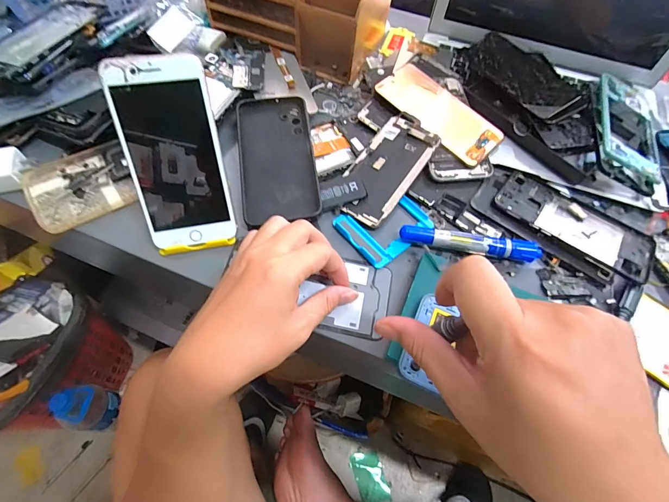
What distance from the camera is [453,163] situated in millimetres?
392

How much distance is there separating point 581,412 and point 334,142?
337 mm

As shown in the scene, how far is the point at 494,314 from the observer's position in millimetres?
162

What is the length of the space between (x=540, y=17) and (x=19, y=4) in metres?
0.894

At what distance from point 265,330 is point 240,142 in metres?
0.232

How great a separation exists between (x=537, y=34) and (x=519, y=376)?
86.2 centimetres

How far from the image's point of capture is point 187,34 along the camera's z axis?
427 millimetres

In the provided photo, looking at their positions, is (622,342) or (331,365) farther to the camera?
(331,365)

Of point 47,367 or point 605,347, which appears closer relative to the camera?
point 605,347

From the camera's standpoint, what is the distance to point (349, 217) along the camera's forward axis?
1.178ft

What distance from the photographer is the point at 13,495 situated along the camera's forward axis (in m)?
0.811

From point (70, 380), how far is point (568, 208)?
0.915 m

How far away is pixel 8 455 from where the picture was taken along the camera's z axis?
32.66 inches

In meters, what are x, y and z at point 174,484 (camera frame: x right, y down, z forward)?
(-0.123, 0.180, 0.267)

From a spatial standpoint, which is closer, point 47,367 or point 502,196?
point 502,196

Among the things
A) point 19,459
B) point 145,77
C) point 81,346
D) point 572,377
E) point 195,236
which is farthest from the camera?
point 19,459

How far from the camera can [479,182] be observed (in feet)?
1.274

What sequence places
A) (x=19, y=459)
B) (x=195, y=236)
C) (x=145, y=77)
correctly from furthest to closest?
(x=19, y=459), (x=195, y=236), (x=145, y=77)

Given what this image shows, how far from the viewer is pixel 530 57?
0.461 m

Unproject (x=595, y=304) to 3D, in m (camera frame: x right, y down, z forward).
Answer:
(0.245, 0.050, 0.326)

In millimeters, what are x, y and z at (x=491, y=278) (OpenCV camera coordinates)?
(78, 14, 172)

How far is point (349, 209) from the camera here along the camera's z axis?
36.3 centimetres

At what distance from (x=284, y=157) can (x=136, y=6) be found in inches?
14.55
